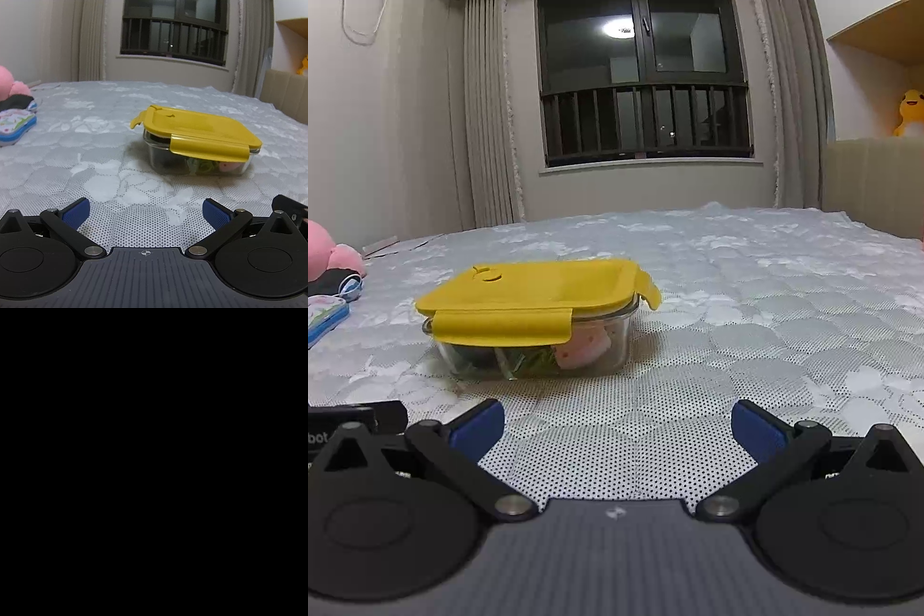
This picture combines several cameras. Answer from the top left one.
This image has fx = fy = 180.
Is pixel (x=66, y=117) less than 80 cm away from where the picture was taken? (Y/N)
Y
